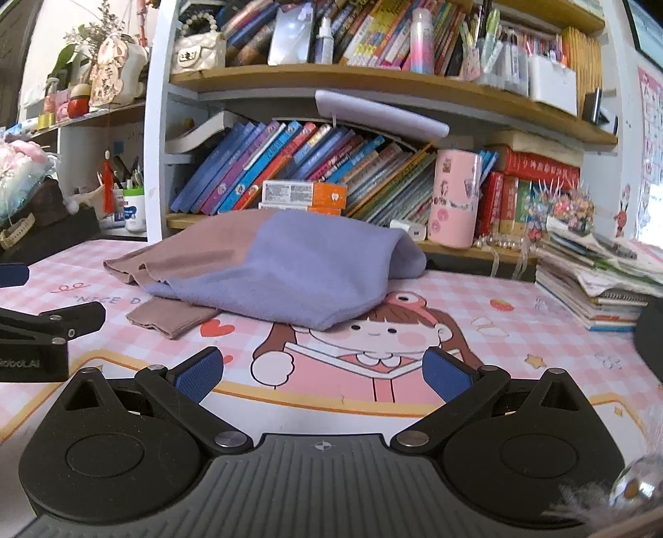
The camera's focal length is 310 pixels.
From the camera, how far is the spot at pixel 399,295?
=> 39.0 centimetres
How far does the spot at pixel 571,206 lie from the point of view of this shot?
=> 45.7 centimetres
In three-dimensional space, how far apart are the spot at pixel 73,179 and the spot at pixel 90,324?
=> 81.4 centimetres
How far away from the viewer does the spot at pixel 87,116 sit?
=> 53.7 centimetres
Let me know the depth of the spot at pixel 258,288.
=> 35.3 centimetres
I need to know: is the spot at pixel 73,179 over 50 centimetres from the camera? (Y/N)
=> Y
